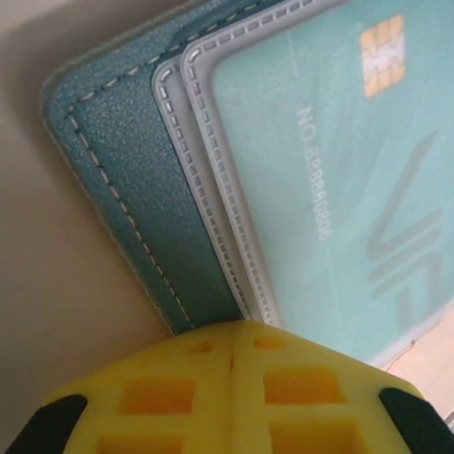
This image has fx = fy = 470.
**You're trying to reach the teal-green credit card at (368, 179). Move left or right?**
Hmm, right.

